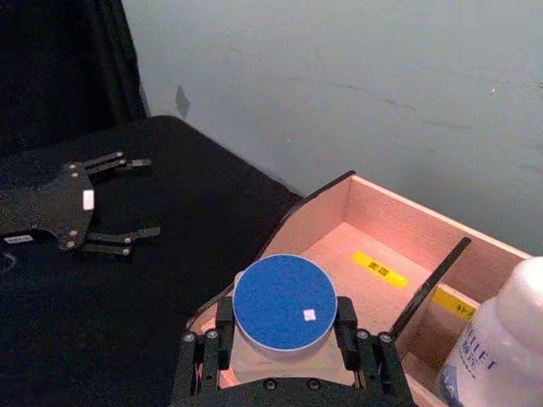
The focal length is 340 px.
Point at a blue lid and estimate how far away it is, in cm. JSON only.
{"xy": [285, 300], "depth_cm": 14.4}
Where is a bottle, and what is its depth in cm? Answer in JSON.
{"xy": [493, 368], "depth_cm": 15.3}
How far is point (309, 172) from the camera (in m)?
0.482
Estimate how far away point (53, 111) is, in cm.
75.4
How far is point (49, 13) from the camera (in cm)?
67.2
